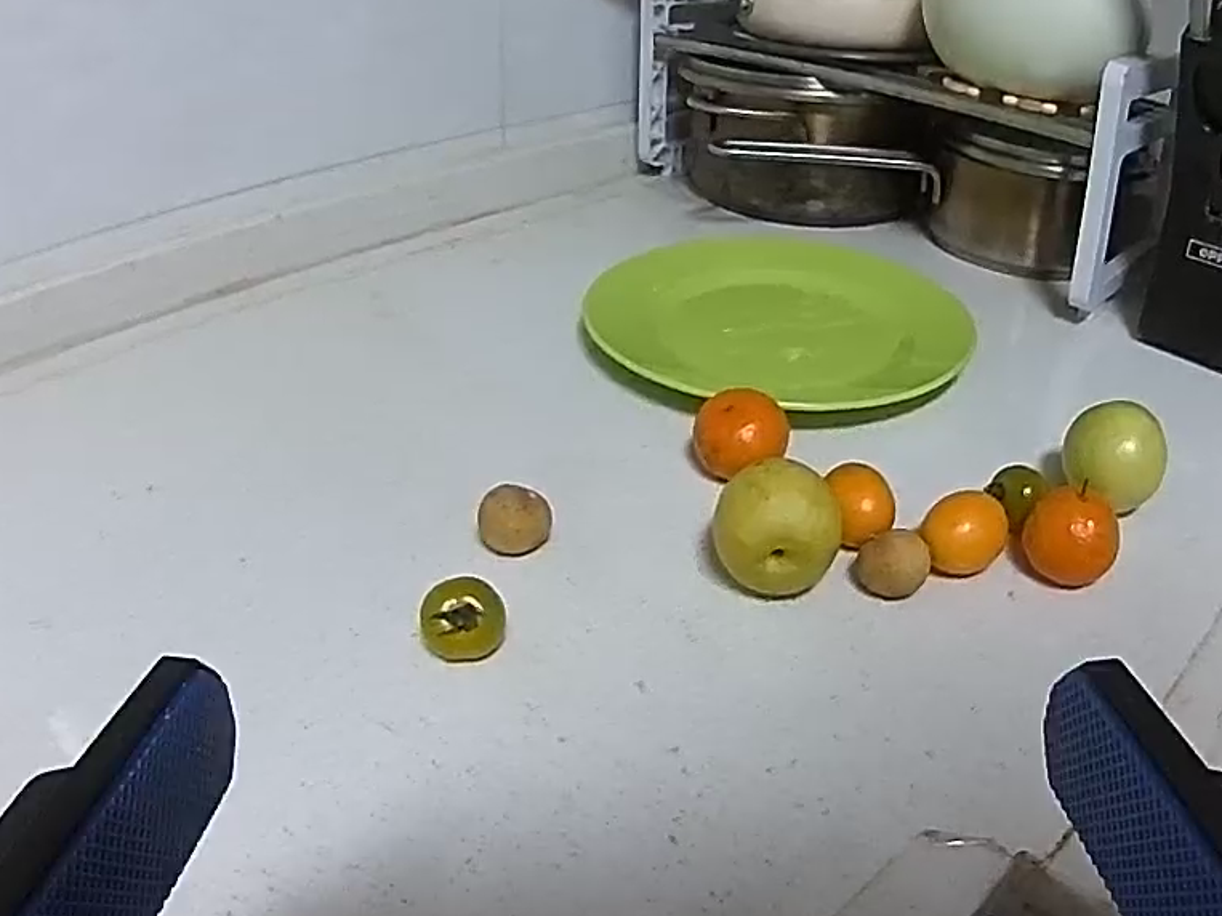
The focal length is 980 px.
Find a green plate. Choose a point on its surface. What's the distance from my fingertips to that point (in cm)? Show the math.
Where the fingertips would meet: at (637, 632), depth ≈ 13.1 cm
Green plate: at (780, 325), depth ≈ 57.1 cm
Ahead = object depth − fingertip depth = 57.1 − 13.1 = 44.0 cm
Right of the fingertips ≈ 8.3 cm
Down from the fingertips ≈ -6.4 cm
Total distance = √(ahead² + right² + down²) = √(44.0² + 8.3² + (-6.4)²) = 45.2 cm
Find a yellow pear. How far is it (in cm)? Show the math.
Position in the image: (775, 526)
Edge pixels: (744, 591), (806, 468)
Size in the image = √((806 − 744)² + (591 − 468)²) = 138 px
Actual size ≈ 5.1 cm
Depth = focal length × actual size ÷ size in the image = 980 × 5.1 ÷ 138 = 36.2 cm
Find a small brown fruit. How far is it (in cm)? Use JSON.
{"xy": [516, 521], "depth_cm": 38.0}
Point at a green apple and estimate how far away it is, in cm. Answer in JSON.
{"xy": [1117, 457], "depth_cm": 38.8}
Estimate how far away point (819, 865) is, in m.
0.26
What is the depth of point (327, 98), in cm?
63.4
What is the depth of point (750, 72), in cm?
68.4
